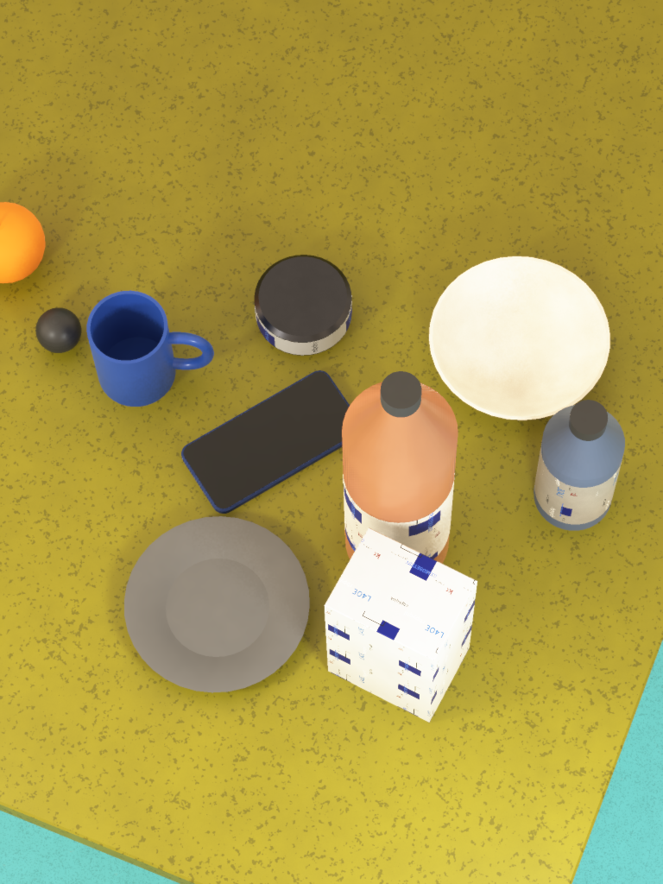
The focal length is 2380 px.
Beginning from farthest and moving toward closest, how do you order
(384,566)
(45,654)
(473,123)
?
1. (473,123)
2. (45,654)
3. (384,566)

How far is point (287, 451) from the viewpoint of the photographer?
204.2 centimetres

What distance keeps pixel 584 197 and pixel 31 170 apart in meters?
0.501

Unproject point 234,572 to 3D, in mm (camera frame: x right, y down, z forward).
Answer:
(-82, 110, 2004)

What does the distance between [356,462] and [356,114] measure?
50.1 cm

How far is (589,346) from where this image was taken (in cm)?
206.4

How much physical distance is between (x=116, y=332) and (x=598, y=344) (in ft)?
1.372

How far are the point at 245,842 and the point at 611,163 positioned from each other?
70.0 cm

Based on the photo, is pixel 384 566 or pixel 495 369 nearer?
pixel 384 566

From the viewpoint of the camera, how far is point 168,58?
2.205 meters

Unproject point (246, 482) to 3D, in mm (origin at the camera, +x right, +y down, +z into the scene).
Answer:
(-73, 34, 2032)

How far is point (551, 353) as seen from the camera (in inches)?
81.82

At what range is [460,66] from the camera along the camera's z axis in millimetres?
2197

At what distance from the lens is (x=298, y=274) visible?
6.816ft

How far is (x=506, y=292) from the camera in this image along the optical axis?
6.860 feet

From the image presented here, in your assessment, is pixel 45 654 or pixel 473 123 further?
pixel 473 123

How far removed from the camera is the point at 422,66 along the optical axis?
219.7 cm
